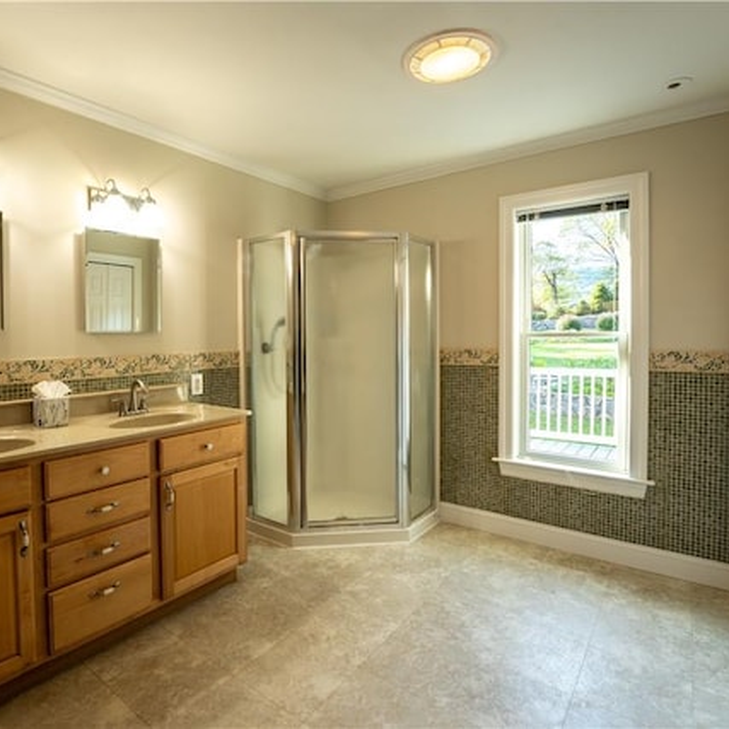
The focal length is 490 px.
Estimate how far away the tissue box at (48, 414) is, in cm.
218.0
